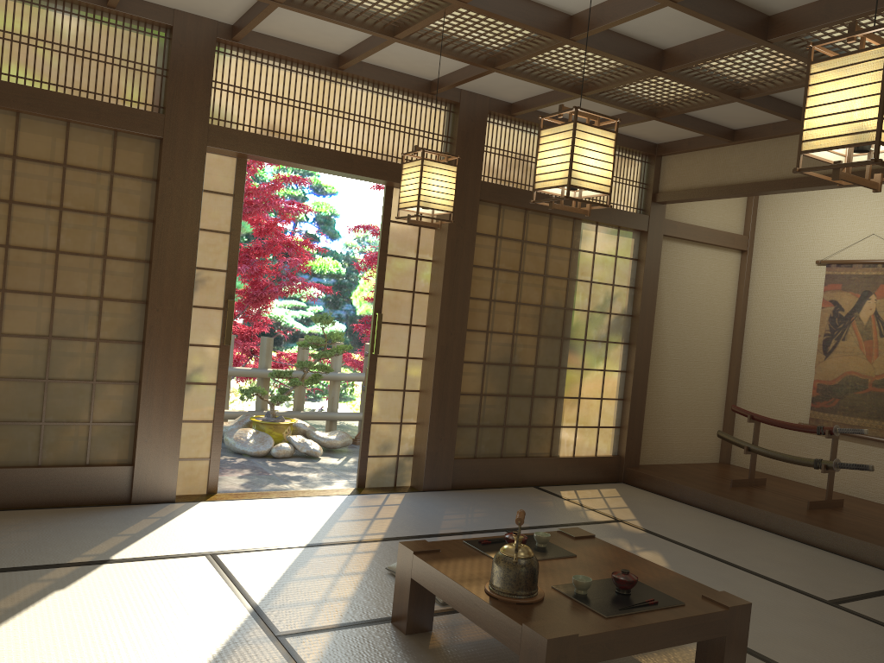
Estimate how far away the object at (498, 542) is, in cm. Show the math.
Edge pixels: (464, 540), (575, 556)
Physical size ≈ 49.1 cm
Apparent size = √((575 − 464)² + (556 − 540)²) = 112 px
Focal length ≈ 770 px
Distance = focal length × physical size ÷ apparent size = 770 × 49.1 ÷ 112 = 337.6 cm
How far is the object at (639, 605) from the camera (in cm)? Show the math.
Edge pixels: (619, 609), (658, 602)
Physical size ≈ 14.2 cm
Apparent size = √((658 − 619)² + (609 − 602)²) = 40 px
Distance = focal length × physical size ÷ apparent size = 770 × 14.2 ÷ 40 = 273.4 cm
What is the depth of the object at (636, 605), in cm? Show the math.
Edge pixels: (619, 609), (658, 603)
Physical size ≈ 14.2 cm
Apparent size = √((658 − 619)² + (609 − 603)²) = 39 px
Distance = focal length × physical size ÷ apparent size = 770 × 14.2 ÷ 39 = 280.4 cm
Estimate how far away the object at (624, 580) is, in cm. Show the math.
Edge pixels: (611, 579), (638, 579)
Physical size ≈ 10.0 cm
Apparent size = 638 − 611 = 27 px
Distance = focal length × physical size ÷ apparent size = 770 × 10.0 ÷ 27 = 285.2 cm
